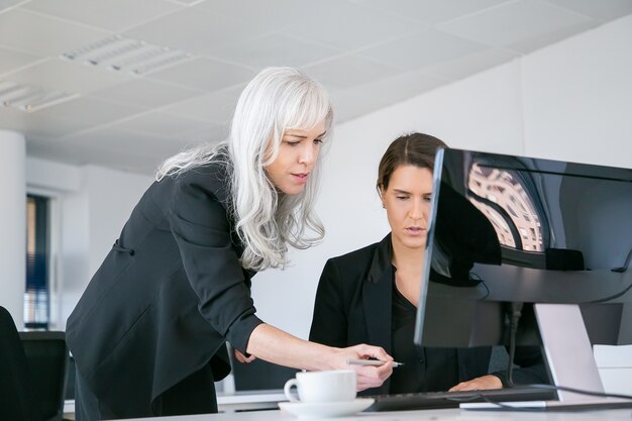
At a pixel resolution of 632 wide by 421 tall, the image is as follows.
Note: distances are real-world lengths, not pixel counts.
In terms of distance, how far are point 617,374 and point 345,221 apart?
5.42m

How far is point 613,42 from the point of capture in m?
5.71

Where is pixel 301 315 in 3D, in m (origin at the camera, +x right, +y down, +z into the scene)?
(-0.13, 0.93, 8.18)

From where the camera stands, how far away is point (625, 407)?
142 centimetres

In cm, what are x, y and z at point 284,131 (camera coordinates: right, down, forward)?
(-6, -14, 170)

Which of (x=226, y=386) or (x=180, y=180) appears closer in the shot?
(x=180, y=180)

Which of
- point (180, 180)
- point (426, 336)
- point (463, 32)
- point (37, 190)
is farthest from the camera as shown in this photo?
point (37, 190)

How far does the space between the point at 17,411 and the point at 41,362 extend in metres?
0.60

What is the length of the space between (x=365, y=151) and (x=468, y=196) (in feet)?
20.2

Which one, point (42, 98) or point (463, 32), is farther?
point (42, 98)

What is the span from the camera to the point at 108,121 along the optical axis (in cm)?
749

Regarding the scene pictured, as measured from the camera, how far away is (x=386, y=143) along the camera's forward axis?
7.32 m

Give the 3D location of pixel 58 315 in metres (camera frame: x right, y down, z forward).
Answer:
(-2.52, 1.02, 9.05)

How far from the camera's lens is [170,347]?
1.73 metres

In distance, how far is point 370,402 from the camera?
1335mm

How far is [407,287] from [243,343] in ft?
2.31

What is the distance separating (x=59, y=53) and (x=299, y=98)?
4516 mm

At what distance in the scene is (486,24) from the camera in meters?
5.61

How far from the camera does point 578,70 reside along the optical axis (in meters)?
5.91

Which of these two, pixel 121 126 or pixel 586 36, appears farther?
pixel 121 126

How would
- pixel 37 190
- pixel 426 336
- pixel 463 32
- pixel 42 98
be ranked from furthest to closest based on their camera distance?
pixel 37 190 > pixel 42 98 > pixel 463 32 > pixel 426 336

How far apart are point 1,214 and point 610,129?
4.89 metres

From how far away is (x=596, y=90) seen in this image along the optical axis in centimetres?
579
